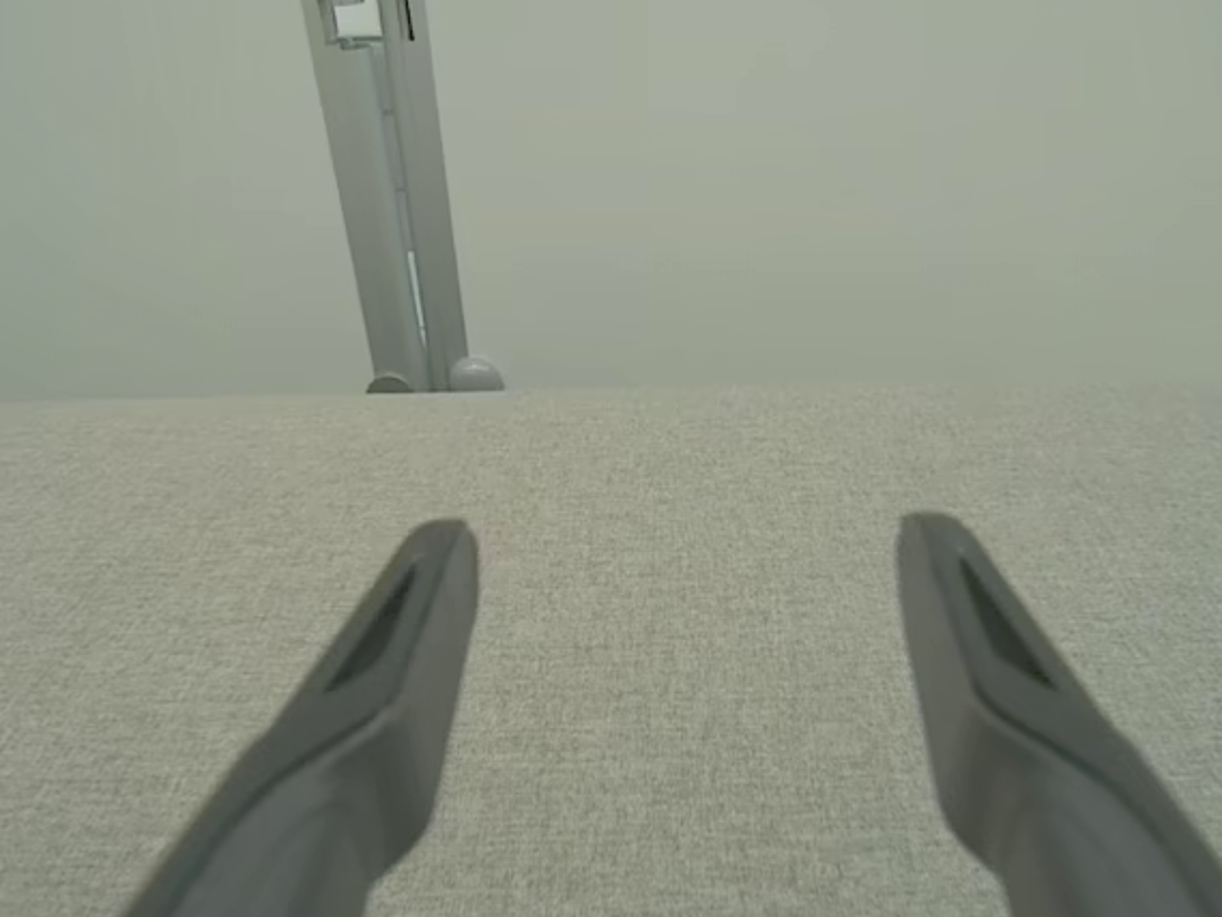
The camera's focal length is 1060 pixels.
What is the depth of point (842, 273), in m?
0.768
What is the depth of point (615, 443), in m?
0.422
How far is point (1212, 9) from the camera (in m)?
0.667
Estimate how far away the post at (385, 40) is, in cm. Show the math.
Physical span ≈ 7.8 cm
Edges: (310, 53), (429, 33)
Span in pixels = √((429 − 310)² + (53 − 33)²) = 121 px
Distance from the camera = focal length × physical span / span in pixels = 1060 × 7.8 / 121 = 68.3 cm
